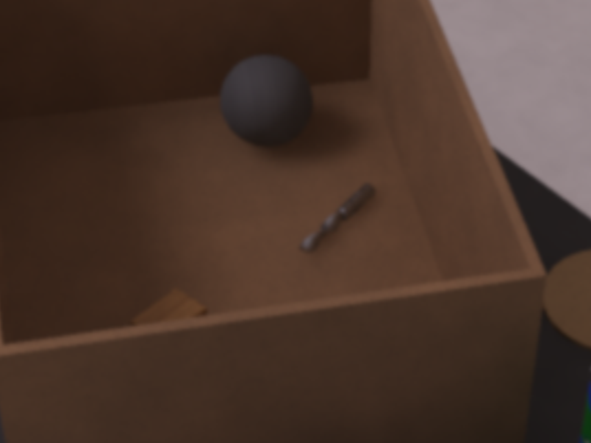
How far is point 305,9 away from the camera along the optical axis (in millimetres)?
1294

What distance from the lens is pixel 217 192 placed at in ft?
4.114

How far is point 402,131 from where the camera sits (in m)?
1.254

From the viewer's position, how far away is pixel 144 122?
131.1 cm

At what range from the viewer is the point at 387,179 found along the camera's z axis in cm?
126.4
